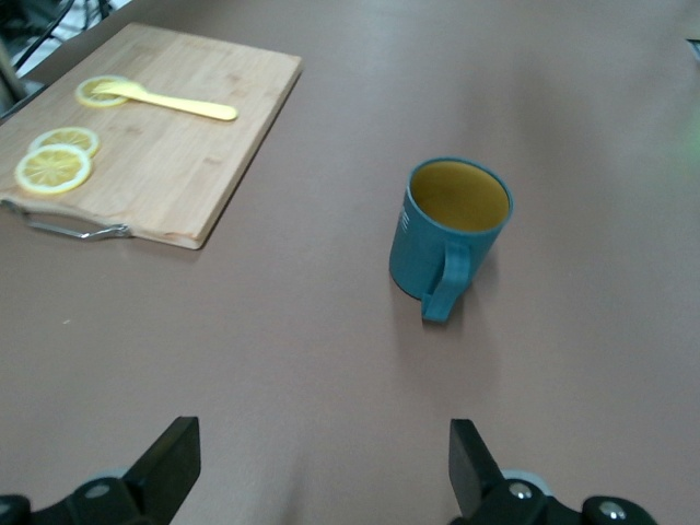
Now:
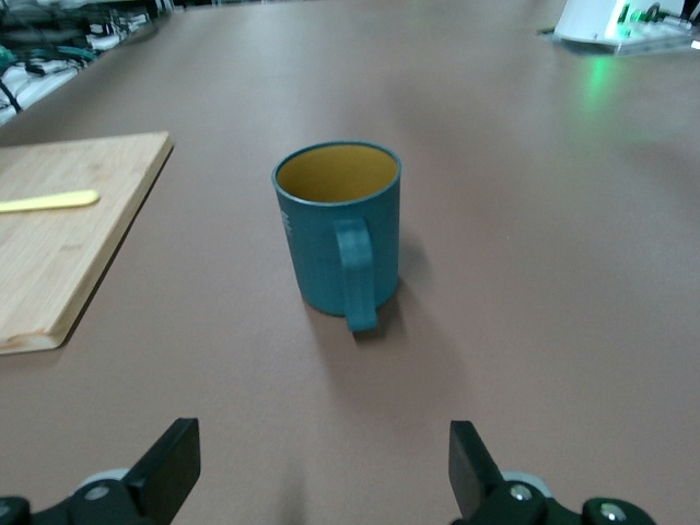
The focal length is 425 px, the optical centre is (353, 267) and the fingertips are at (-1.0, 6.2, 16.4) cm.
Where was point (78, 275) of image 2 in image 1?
[218, 191]
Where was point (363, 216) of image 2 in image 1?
[469, 244]
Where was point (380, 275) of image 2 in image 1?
[464, 286]
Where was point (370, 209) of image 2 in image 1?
[476, 240]
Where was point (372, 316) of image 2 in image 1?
[446, 315]
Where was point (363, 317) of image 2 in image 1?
[438, 313]
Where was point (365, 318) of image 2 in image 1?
[440, 315]
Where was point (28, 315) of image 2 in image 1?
[181, 217]
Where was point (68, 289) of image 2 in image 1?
[210, 202]
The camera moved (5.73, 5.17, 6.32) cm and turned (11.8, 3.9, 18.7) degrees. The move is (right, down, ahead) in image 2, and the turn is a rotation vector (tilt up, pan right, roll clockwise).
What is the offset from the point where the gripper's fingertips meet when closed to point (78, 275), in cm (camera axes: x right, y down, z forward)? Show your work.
Same point in image 1: (218, 191)
Lens distortion: small
With the camera's turn undone = (218, 191) rotated by (-11.8, -3.9, -18.7) degrees = (183, 330)
Shift in x = 183 - 78 = 105 px
Pixels from centre = 183 - 353 = -170 px
Depth = (focal length * move right - pixels from centre * move ahead) / shift = (425 * 5.73 - (-170) * 6.32) / 105 = (2435.25 - (-1074.4)) / 105 = 3509.65 / 105 = 33.4 cm
Right of the camera ≈ -21.9 cm
Down from the camera ≈ 0.6 cm
Offset = (right, down, depth) - fingertips = (-21.9, 0.6, 33.4) - (-1.0, 6.2, 16.4) = (-20.9, -5.6, 17.0) cm
Between the fingers? no
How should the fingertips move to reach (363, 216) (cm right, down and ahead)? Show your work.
Same point in image 1: (469, 244)
Lens distortion: small
With the camera's turn undone = (469, 244) rotated by (-11.8, -3.9, -18.7) degrees = (440, 299)
Shift in y = 299 - 216 = 83 px
Pixels from centre = 299 - 267 = 32 px
Depth = (focal length * move down - pixels from centre * move ahead) / shift = (425 * 5.17 - 32 * 6.32) / 83 = (2197.25 - 202.24) / 83 = 1995.01 / 83 = 24.0 cm
Right of the camera = (x - centre x) * depth / focal length = (363 - 353) * 24.0 / 425 = 0.6 cm
Down from the camera = (y - centre y) * depth / focal length = (216 - 267) * 24.0 / 425 = -2.9 cm
Offset = (right, down, depth) - fingertips = (0.6, -2.9, 24.0) - (-1.0, 6.2, 16.4) = (1.6, -9.1, 7.6) cm
Between the fingers? no
